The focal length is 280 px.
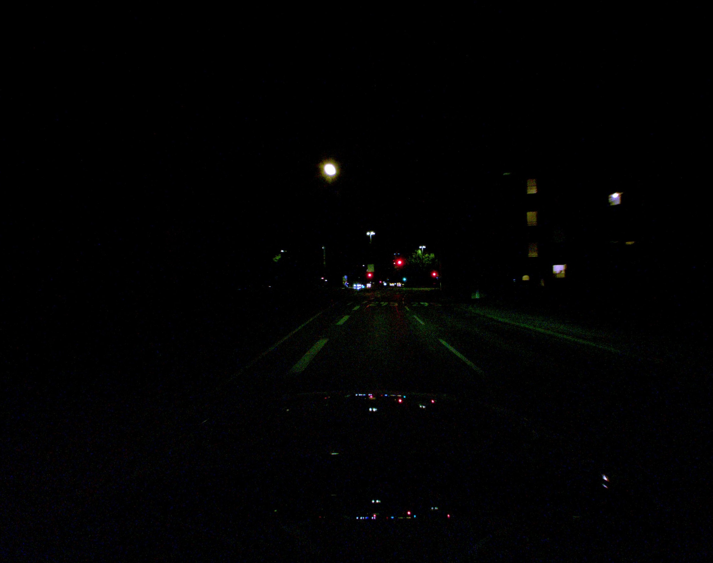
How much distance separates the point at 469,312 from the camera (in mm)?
14579

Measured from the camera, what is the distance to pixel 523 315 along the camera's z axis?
38.9 feet

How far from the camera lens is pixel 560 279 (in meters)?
24.2

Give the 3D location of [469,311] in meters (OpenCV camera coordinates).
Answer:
(6.08, 1.61, 15.12)

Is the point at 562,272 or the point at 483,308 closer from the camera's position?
the point at 483,308

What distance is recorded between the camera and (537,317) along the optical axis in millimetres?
10995

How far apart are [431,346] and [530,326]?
451 cm

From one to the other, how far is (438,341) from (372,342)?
1746 mm

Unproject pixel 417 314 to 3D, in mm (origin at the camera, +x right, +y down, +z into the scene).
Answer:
(3071, 1637, 14064)

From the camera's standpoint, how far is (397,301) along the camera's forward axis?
2536 centimetres

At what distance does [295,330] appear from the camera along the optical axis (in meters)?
9.26

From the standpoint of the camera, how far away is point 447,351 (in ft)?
20.7

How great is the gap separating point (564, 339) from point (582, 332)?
2.17 feet

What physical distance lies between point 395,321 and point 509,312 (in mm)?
5678

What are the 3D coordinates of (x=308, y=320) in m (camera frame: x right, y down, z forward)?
(-1.98, 1.61, 11.68)

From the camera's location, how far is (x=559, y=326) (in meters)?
8.77

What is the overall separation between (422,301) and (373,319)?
13.2 metres

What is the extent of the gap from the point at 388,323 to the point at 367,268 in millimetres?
53421

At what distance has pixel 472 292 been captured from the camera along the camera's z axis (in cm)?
2545
